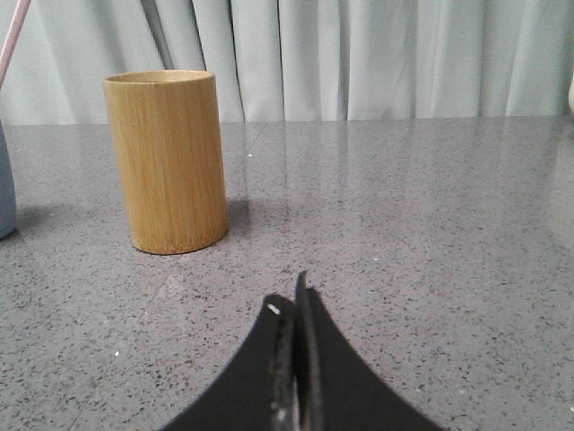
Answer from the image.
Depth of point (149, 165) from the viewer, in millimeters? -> Point (149, 165) sits about 316 millimeters away.
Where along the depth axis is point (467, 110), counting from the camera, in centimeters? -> 72.6 centimeters.
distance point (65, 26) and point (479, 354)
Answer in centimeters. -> My estimate is 78.1 centimeters.
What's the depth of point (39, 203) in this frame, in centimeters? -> Looks like 46.0 centimeters.
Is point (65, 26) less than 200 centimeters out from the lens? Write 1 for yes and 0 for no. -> 1
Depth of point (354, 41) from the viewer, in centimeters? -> That's 70.3 centimeters.
